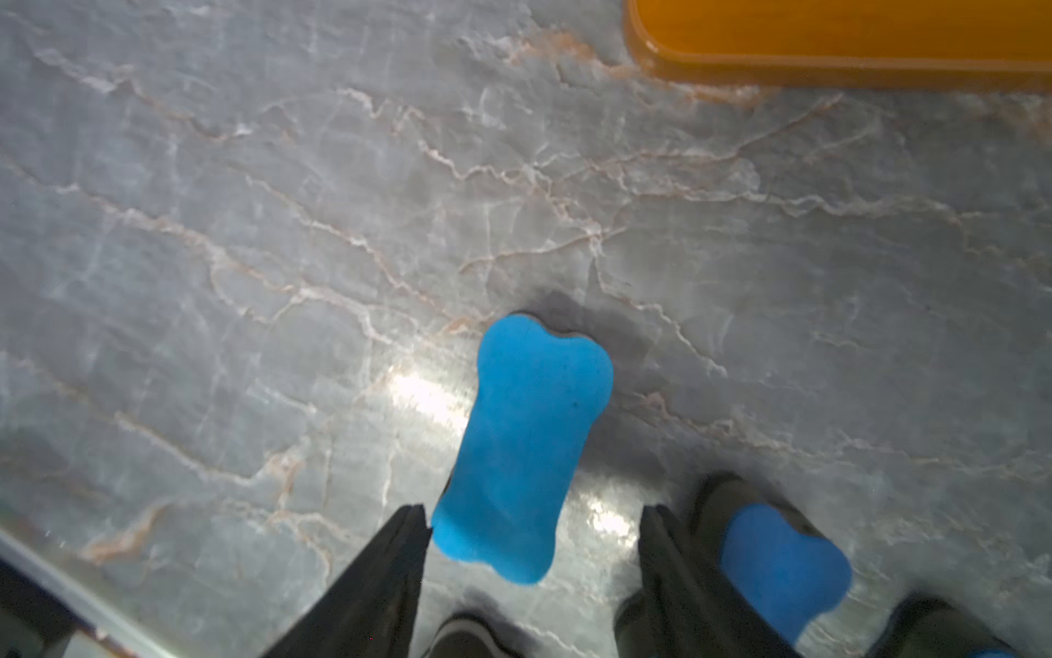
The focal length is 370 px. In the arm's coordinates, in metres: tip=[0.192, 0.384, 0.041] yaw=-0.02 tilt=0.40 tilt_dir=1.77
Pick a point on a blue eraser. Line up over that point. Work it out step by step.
Blue eraser: pixel (530, 444)
Spot straight below the gripper: (532, 514)
Error right in the image ≈ -0.001 m
Error up in the image ≈ 0.018 m
Image right, in the arm's axes = (cos(yaw), sin(yaw)) = (cos(-0.02), sin(-0.02)) = (1.000, -0.020)
Image up, in the arm's axes = (-sin(yaw), cos(yaw)) = (0.020, 1.000)
Move = error right × image right + error up × image up = -0.001 × (1.000, -0.020) + 0.018 × (0.020, 1.000) = (-0.001, 0.018) m
Goal = tip + move = (0.192, 0.384) + (-0.001, 0.018) = (0.191, 0.402) m
Length of the move = √((-0.001)² + 0.018²) = 0.018 m
Already lined up (within 0.02 m)? 0.018 < 0.02, so yes
